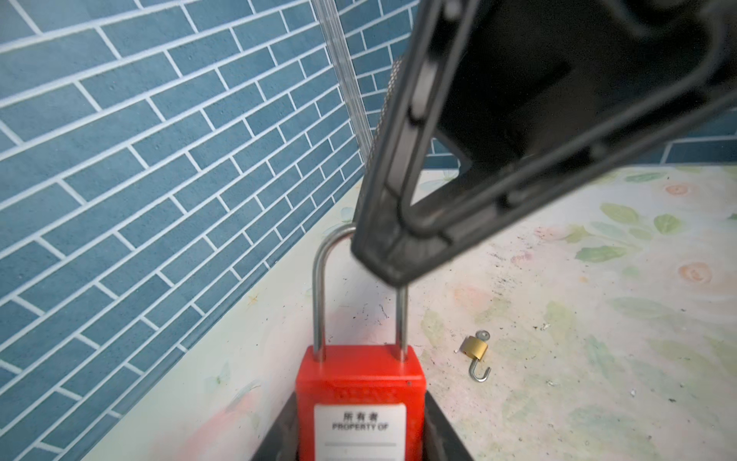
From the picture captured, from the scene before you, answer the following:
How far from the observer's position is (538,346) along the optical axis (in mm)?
277

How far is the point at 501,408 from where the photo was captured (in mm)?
251

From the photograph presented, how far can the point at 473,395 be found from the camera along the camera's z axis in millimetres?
266

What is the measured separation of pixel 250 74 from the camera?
50.0cm

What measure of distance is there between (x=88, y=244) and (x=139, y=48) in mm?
276

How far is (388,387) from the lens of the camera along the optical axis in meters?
0.075

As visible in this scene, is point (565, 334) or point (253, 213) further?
point (253, 213)

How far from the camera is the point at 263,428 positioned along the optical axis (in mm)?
319

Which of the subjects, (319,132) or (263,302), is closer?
(263,302)

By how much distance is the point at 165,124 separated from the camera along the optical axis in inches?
16.36

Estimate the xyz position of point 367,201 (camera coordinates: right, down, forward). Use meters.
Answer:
(0.002, -0.010, 0.056)

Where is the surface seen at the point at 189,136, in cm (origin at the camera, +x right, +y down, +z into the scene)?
(-28.9, -18.4, 44.3)

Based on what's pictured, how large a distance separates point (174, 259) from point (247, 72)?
0.353m

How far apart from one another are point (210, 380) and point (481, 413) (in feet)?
1.259

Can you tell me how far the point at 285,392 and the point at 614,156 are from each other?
0.379 metres

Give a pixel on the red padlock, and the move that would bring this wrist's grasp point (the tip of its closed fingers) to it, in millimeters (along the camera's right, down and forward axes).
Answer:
[361, 383], offset (2, -15, -18)

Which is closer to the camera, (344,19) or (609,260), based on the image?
(609,260)

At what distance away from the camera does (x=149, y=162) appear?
40.8 centimetres
